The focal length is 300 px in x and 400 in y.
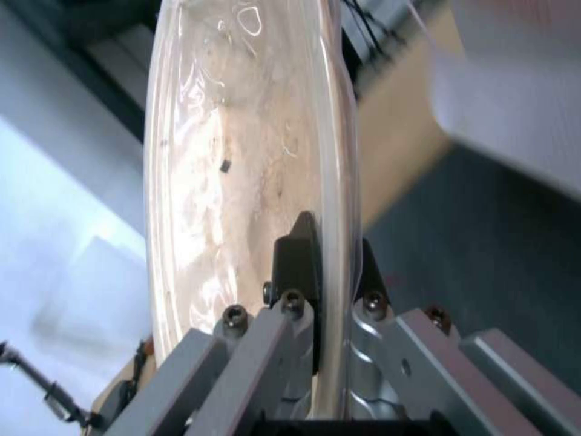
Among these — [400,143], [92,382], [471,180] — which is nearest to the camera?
[471,180]

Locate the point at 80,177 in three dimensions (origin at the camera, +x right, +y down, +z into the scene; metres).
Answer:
(-0.439, -0.066, 0.602)

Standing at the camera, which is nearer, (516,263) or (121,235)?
(516,263)

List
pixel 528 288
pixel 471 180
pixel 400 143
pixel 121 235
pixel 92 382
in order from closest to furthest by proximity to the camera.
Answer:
pixel 528 288
pixel 471 180
pixel 400 143
pixel 121 235
pixel 92 382

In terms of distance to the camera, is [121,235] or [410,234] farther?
[121,235]

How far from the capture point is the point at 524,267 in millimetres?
225

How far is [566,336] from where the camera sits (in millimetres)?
190

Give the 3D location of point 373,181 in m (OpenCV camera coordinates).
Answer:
(0.114, -0.039, 0.408)

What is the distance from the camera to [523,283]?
0.725 feet

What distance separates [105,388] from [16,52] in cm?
67.5

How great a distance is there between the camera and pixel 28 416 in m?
0.869

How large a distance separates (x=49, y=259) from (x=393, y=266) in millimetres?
733

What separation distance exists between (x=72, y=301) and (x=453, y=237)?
82.1 centimetres

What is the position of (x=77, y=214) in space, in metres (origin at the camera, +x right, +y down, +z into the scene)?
(-0.451, -0.009, 0.611)

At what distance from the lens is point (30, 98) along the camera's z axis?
1.952ft

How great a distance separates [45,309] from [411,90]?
0.885 metres

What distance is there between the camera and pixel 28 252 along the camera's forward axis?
63.9 cm

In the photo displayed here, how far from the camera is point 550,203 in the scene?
0.234 meters

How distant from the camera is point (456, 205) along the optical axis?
29.6 centimetres

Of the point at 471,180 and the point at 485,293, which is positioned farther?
the point at 471,180

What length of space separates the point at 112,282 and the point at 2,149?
0.273 meters

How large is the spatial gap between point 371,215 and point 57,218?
2.092 feet

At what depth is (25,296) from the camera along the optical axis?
69.0cm
